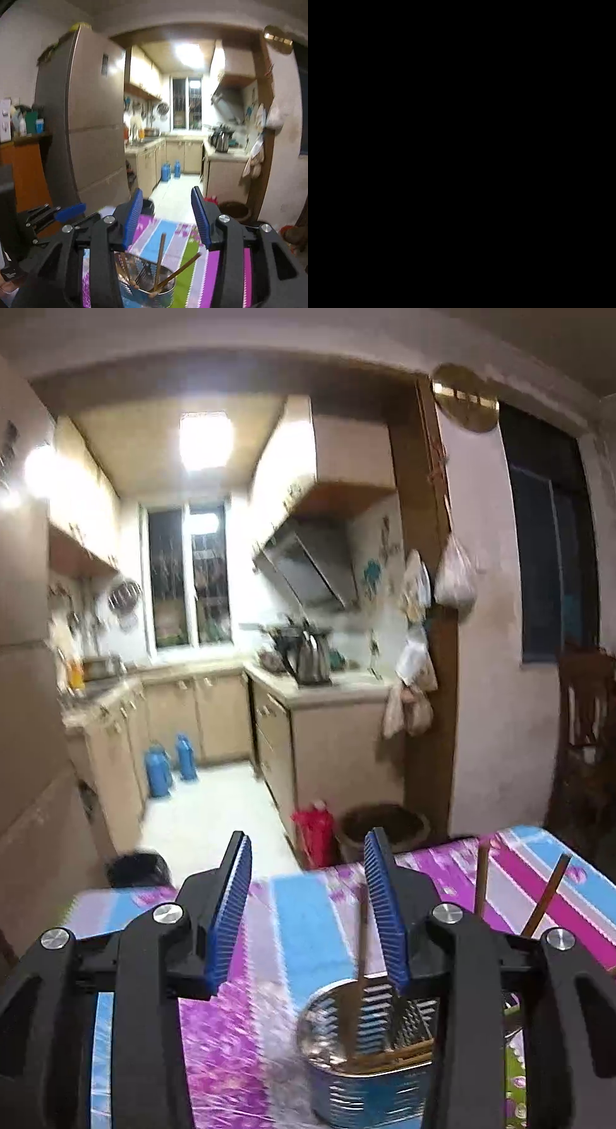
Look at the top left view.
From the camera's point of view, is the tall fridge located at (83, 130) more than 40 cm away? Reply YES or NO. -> YES.
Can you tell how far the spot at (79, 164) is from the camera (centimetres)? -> 78.8
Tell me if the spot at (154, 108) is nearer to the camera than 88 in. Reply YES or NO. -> NO.
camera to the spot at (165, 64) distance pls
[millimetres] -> 2552
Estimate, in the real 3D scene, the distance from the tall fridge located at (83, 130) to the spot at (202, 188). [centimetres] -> 217.9
